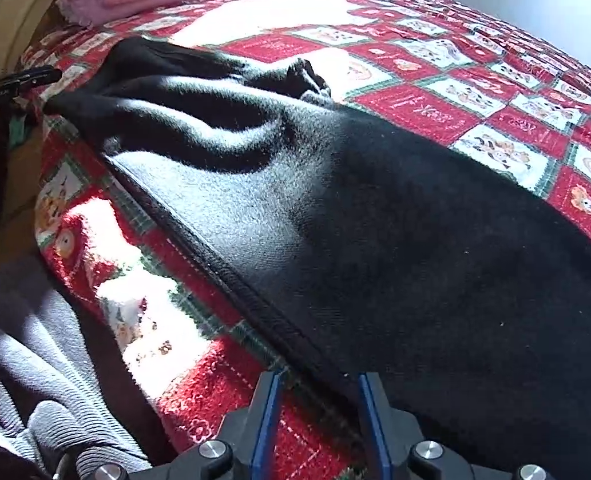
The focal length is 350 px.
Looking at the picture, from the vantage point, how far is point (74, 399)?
14.0cm

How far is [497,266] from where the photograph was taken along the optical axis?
143 mm

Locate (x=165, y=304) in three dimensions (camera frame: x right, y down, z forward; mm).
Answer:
(-68, 32, 173)

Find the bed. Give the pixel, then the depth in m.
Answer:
[570, 84], 0.484 m

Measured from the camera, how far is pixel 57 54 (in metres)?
0.525

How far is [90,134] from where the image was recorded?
0.265 m

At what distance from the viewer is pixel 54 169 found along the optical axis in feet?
0.944

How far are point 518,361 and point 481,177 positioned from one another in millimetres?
101

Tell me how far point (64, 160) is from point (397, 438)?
1.165 ft

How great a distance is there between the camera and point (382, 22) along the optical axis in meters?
0.524

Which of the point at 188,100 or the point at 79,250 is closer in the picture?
the point at 79,250

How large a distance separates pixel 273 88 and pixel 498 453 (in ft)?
0.882

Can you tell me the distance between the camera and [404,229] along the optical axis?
0.163m

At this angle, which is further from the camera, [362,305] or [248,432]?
[362,305]

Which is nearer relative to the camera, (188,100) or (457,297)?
(457,297)

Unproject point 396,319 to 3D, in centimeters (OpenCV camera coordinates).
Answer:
(4.2, 3.3, 14.0)

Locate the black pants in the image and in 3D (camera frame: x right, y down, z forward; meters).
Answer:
(398, 251), at (0.047, 0.005, 0.158)

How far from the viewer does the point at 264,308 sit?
15.2 centimetres

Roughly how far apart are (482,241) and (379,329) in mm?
66
